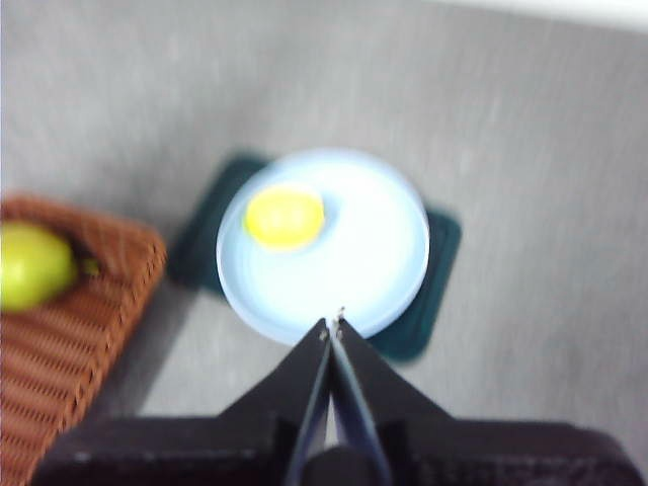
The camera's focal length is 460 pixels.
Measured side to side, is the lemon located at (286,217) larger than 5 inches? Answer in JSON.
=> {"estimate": false}
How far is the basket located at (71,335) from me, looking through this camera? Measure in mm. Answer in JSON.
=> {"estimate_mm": 420}
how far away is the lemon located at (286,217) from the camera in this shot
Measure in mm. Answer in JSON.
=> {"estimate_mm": 411}
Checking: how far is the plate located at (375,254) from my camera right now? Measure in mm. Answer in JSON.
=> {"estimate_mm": 438}
